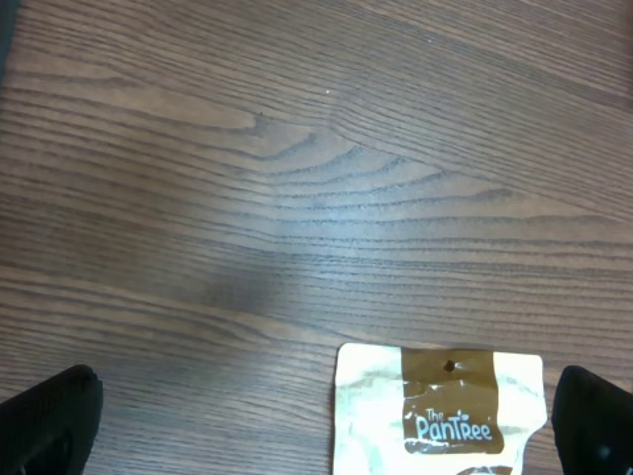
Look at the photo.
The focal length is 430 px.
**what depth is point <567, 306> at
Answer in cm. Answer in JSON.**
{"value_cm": 31.6}

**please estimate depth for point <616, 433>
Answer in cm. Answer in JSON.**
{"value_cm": 6.9}

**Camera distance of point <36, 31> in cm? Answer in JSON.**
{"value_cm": 24.4}

